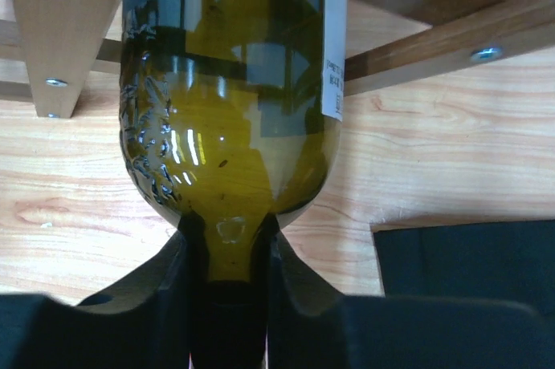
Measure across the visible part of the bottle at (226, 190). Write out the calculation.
Physical size ≈ 6.4 cm
Endpoints: (137, 187), (316, 193)
Apparent size = √((316 − 137)² + (193 − 187)²) = 179 px
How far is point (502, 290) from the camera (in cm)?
15.7
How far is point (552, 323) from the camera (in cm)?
15.6
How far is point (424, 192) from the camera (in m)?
0.18
